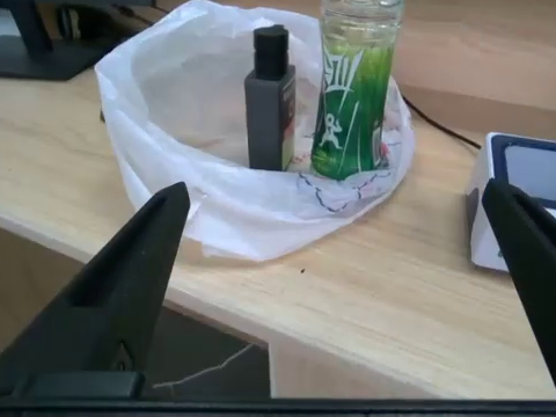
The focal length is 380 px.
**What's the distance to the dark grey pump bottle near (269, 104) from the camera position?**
14.1 inches.

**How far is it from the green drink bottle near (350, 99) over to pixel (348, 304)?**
7.0 inches.

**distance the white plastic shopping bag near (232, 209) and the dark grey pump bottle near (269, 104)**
4.7 inches.

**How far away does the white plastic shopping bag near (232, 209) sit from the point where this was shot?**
11.8 inches.

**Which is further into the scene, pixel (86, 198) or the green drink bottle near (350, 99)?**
Pixel (86, 198).

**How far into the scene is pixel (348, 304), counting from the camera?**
10.9 inches.

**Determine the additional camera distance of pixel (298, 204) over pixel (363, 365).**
2.1 inches.

